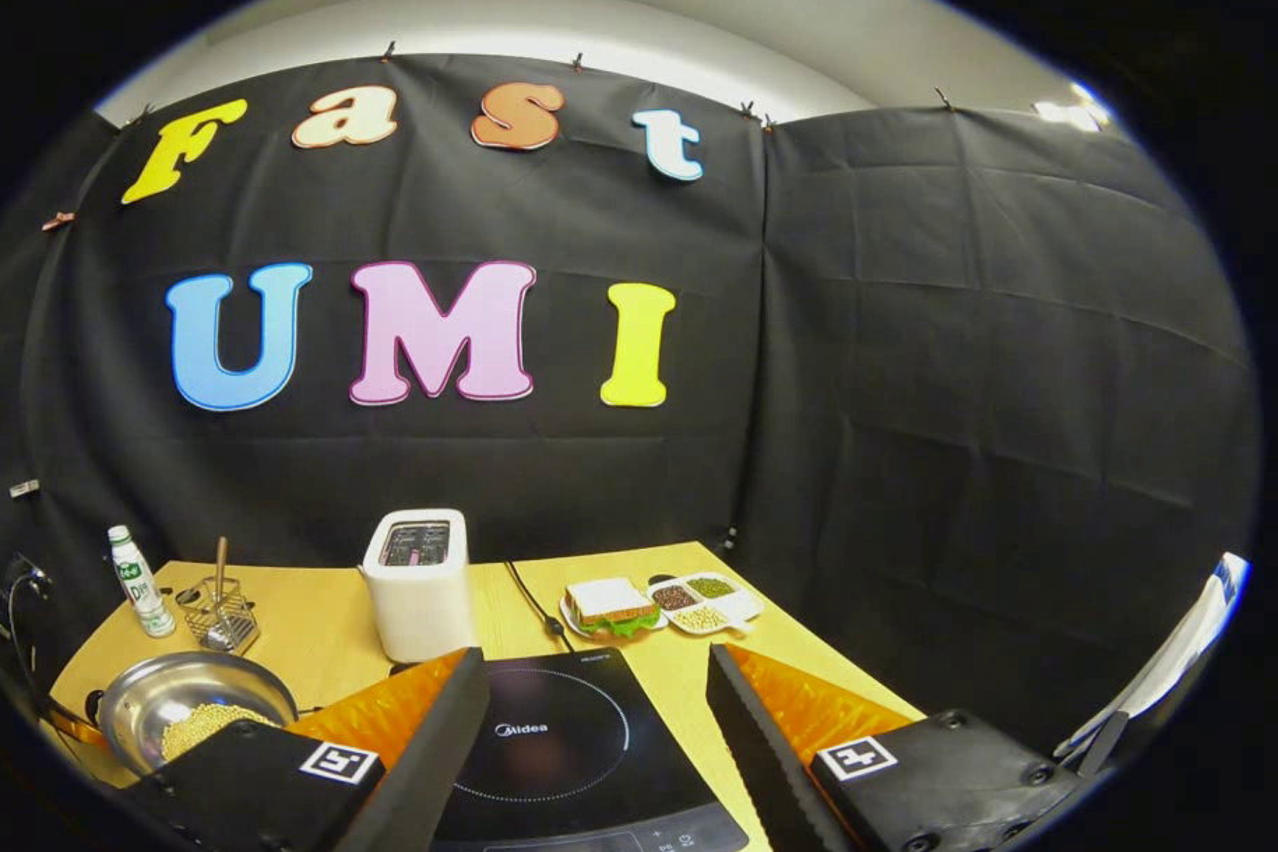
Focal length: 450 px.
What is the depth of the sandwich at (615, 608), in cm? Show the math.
True size ≈ 12.3 cm
Endpoints: (569, 608), (657, 608)
Apparent size = 657 − 569 = 88 px
Depth = focal length × true size / apparent size = 450 × 12.3 / 88 = 62.9 cm
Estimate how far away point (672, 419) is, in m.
1.099
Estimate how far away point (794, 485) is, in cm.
113.2
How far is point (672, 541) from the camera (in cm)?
116.6
